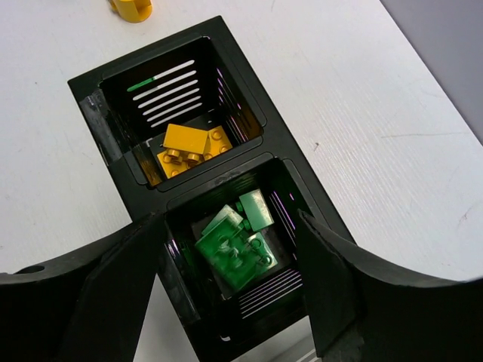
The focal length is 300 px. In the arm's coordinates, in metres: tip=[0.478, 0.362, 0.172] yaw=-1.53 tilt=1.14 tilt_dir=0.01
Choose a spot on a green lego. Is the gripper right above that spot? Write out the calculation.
Green lego: at (252, 201)
Where the gripper would land: (225, 234)
Gap right in the picture ≈ 0.021 m
Gap up in the picture ≈ 0.026 m
Picture right, in the arm's axes = (cos(yaw), sin(yaw)) = (cos(-1.53), sin(-1.53)) = (0.041, -0.999)
Picture up, in the arm's axes = (-sin(yaw), cos(yaw)) = (0.999, 0.041)
Move = gap right × picture right + gap up × picture up = 0.021 × (0.041, -0.999) + 0.026 × (0.999, 0.041) = (0.027, -0.020) m
Goal = tip + move = (0.478, 0.362) + (0.027, -0.020) = (0.505, 0.342) m
Length of the move = √(0.027² + (-0.020)²) = 0.034 m
Lined up (within 0.02 m)? 0.034 ≥ 0.02, so no
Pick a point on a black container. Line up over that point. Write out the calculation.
Black container: at (207, 87)
Where the gripper would land: (225, 234)
Gap right in the picture ≈ -0.018 m
Gap up in the picture ≈ 0.118 m
Picture right, in the arm's axes = (cos(yaw), sin(yaw)) = (cos(-1.53), sin(-1.53)) = (0.041, -0.999)
Picture up, in the arm's axes = (-sin(yaw), cos(yaw)) = (0.999, 0.041)
Move = gap right × picture right + gap up × picture up = -0.018 × (0.041, -0.999) + 0.118 × (0.999, 0.041) = (0.117, 0.023) m
Goal = tip + move = (0.478, 0.362) + (0.117, 0.023) = (0.595, 0.385) m
Length of the move = √(0.117² + 0.023²) = 0.119 m
Lined up already (within 0.02 m)? 0.119 ≥ 0.02, so no
